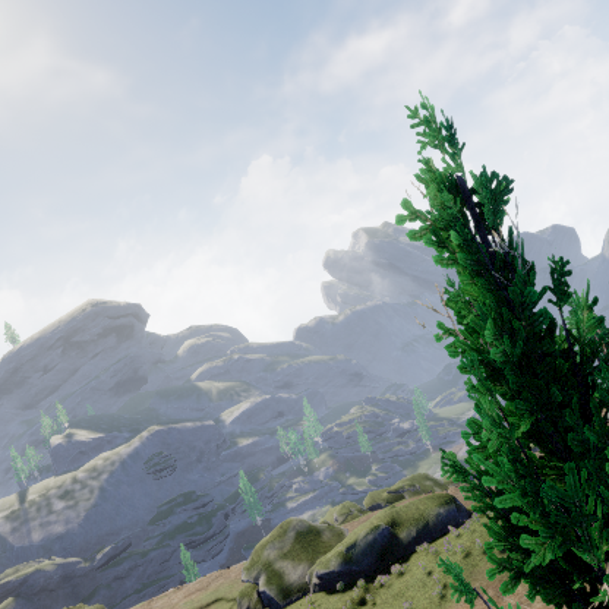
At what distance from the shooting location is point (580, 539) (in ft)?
8.90

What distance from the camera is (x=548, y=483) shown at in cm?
249

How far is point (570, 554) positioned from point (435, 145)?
3.00 m

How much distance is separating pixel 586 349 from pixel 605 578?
1.36m

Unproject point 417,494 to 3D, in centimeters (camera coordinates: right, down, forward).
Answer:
(1475, 2427, 5898)

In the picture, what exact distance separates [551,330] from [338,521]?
6321 cm

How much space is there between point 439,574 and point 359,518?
31.4 m

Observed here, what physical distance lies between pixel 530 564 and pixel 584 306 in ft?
5.38

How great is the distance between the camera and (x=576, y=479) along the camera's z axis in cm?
245

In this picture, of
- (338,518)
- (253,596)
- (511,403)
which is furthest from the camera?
(338,518)

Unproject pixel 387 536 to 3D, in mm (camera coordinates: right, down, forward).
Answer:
(6237, 17112, 34192)

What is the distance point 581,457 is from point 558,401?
0.41 meters

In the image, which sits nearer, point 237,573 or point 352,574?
point 352,574

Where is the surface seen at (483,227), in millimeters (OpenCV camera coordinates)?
(1219, -519, 3060)

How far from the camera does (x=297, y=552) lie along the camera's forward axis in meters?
39.9

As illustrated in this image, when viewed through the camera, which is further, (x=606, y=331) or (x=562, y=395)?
(x=606, y=331)

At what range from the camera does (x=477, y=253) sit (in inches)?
115

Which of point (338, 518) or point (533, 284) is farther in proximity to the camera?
point (338, 518)

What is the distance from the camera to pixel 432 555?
30.4m

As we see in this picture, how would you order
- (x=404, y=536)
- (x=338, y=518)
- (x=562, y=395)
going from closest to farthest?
(x=562, y=395)
(x=404, y=536)
(x=338, y=518)

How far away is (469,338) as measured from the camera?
2.89 meters

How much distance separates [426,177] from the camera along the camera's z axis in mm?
3243

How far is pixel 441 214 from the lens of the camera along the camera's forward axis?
9.70ft
